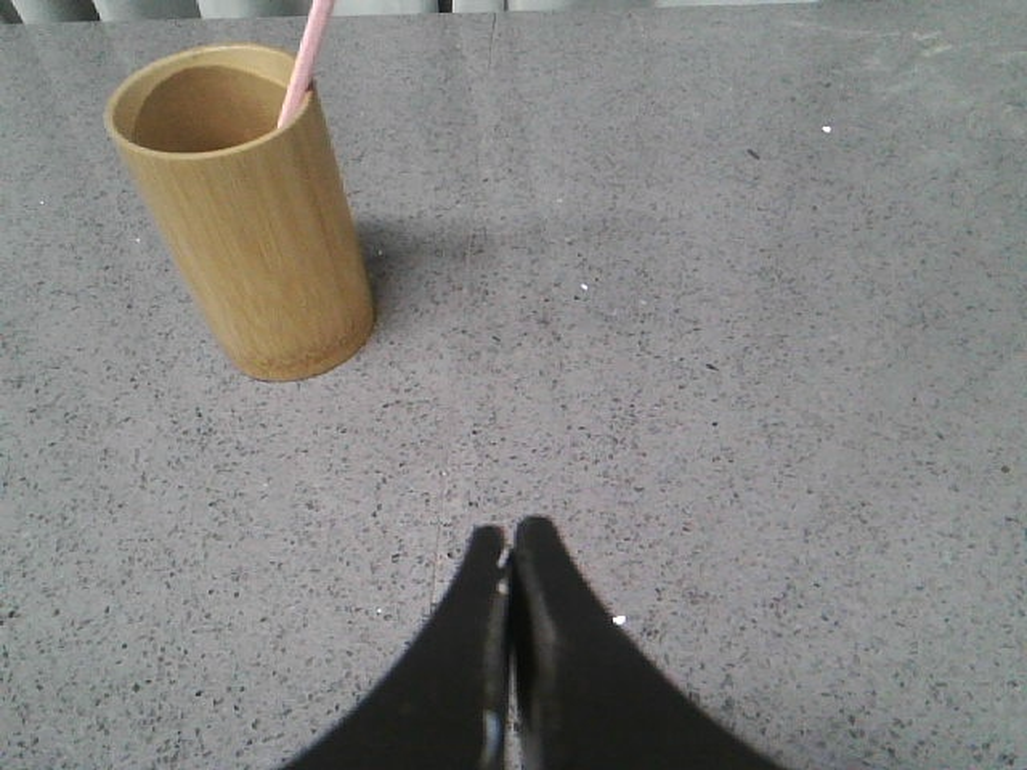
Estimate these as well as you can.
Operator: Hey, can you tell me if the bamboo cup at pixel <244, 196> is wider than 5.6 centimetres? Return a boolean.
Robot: True
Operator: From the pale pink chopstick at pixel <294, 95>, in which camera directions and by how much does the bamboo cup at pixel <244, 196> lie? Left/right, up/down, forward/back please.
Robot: Left 1.7 centimetres, down 3.9 centimetres, back 0.6 centimetres.
